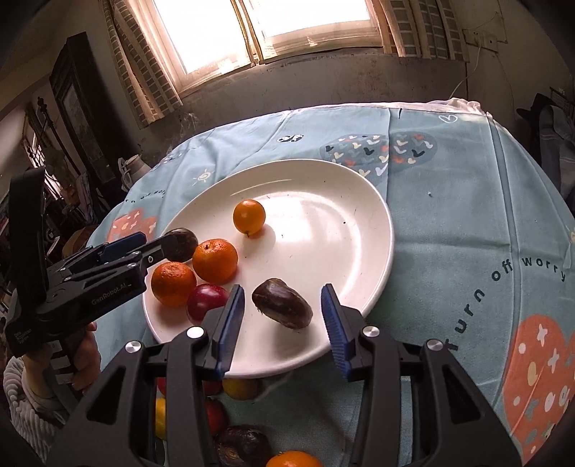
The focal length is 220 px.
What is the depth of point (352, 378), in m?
0.063
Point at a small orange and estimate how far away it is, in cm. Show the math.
Location: (214, 260)
Opposite edges: (203, 280), (227, 241)
Apparent size = sqrt((227 - 203)^2 + (280 - 241)^2) = 46 px
Real size ≈ 4.3 cm
Distance from the camera = focal length * real size / apparent size = 220 * 4.3 / 46 = 20.6 cm
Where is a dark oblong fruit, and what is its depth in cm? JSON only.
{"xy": [274, 299], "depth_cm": 11.7}
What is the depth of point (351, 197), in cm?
22.3
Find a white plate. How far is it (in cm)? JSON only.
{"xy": [328, 227], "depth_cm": 21.8}
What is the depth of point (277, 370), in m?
0.112
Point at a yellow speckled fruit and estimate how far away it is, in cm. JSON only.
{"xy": [240, 389], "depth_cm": 12.4}
